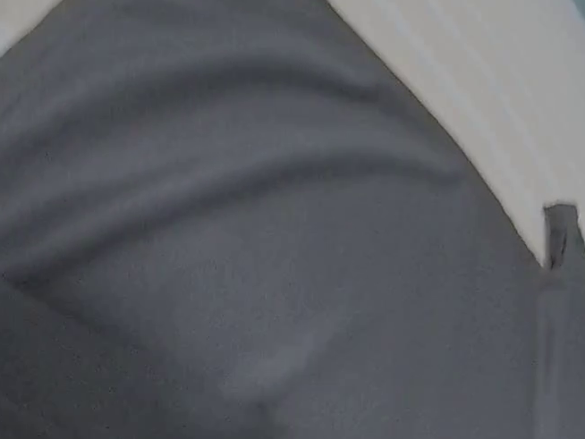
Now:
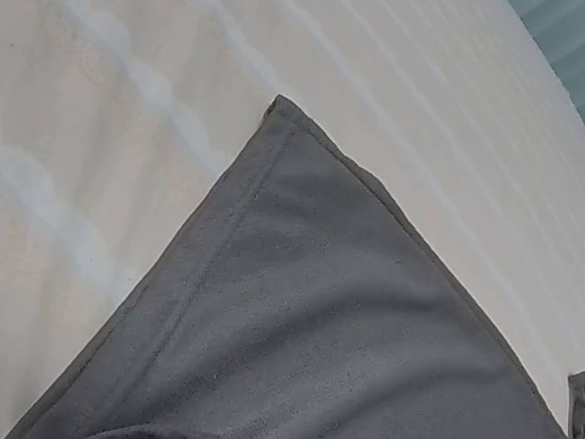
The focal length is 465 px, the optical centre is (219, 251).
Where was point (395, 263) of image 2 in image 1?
[322, 47]
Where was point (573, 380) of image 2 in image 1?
[548, 211]
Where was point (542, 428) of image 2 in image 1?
[511, 248]
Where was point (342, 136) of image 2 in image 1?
out of view
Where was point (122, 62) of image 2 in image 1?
out of view
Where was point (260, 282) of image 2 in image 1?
[153, 39]
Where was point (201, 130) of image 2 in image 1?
out of view
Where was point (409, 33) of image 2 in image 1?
out of view
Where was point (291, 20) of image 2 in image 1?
out of view
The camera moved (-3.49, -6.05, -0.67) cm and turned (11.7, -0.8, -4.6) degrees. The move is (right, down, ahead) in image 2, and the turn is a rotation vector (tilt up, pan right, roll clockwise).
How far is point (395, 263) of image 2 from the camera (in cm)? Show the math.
In image 1: (322, 47)
Lens distortion: too large to triangulate
Estimated depth ≈ 24.8 cm
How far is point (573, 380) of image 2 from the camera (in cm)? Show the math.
In image 1: (548, 211)
Lens distortion: too large to triangulate
Estimated depth ≈ 37.7 cm
